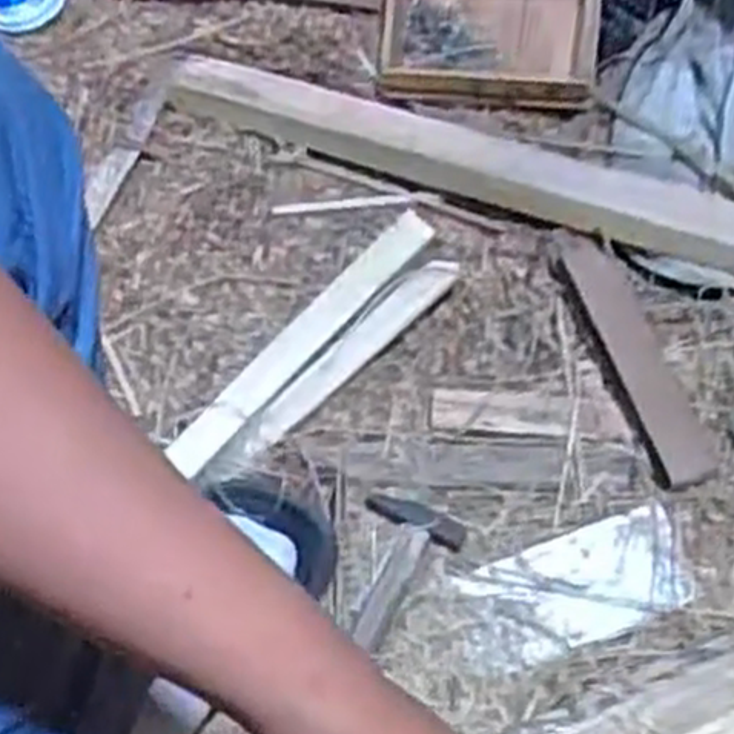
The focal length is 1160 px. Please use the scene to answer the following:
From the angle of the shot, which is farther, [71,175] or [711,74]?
[711,74]

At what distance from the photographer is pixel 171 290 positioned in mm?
855

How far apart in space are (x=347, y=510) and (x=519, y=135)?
31.8 cm

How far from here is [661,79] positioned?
0.874m

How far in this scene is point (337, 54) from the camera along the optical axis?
3.031 feet

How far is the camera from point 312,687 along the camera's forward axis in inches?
13.79

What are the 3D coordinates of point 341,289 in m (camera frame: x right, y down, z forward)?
(-0.019, -0.057, 0.852)

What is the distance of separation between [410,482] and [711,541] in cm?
20.3

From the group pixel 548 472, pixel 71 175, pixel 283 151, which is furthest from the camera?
pixel 283 151

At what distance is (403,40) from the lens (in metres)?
0.904

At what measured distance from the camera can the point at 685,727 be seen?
0.491m

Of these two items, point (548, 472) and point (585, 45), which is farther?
point (585, 45)

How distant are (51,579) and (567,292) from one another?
0.596 metres

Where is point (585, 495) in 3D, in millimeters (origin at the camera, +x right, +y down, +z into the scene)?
(148, 87, 784)

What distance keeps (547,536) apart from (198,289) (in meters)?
0.310

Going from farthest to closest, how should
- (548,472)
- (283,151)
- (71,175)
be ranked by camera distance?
(283,151) > (548,472) > (71,175)

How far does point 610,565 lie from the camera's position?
76.0 centimetres

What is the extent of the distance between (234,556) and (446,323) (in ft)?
1.723

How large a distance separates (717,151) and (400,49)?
252 mm

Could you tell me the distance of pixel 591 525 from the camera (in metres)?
0.775

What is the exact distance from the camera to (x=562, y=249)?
0.850 m

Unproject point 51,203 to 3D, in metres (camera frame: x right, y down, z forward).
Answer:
(-0.105, -0.054, 0.384)
